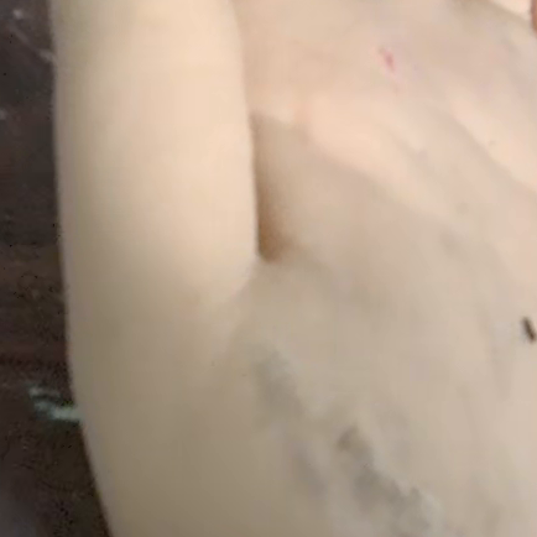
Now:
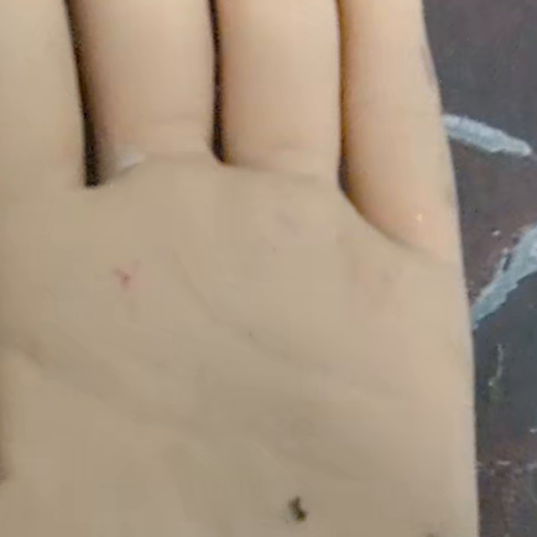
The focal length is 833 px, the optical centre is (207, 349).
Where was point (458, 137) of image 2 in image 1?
hidden
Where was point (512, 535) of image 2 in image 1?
hidden
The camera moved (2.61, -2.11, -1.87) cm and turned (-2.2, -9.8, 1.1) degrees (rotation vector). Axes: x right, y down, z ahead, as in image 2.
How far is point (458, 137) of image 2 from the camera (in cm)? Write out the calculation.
Match in image 1: hidden, so can't triangulate
Estimated depth: about 14.1 cm
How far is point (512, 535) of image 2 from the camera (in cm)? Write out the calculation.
Match in image 1: hidden, so can't triangulate
Estimated depth: about 15.5 cm
